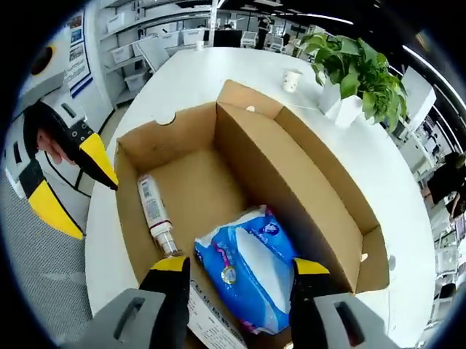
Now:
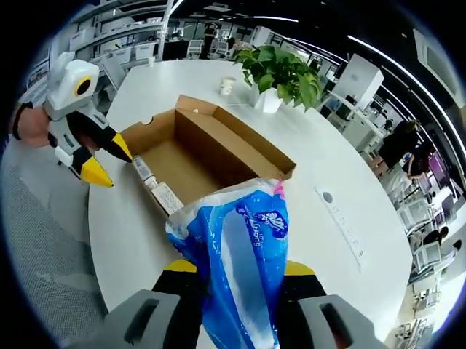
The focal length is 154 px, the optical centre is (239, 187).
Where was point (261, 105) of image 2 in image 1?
[334, 114]
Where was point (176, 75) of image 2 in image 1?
[229, 63]
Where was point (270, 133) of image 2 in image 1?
[346, 157]
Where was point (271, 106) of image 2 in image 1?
[346, 118]
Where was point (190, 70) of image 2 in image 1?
[246, 59]
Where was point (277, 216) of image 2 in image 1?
moved
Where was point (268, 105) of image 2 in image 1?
[342, 116]
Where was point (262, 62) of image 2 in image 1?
[344, 56]
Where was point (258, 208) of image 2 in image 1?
moved
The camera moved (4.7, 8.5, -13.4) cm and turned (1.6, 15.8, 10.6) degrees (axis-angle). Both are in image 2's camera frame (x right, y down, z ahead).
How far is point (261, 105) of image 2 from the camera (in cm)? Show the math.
Same point in image 1: (334, 114)
Lens distortion: too large to triangulate
Depth ~ 57.1 cm
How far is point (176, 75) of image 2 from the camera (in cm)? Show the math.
Same point in image 1: (229, 63)
Lens distortion: too large to triangulate
Depth ~ 69.2 cm
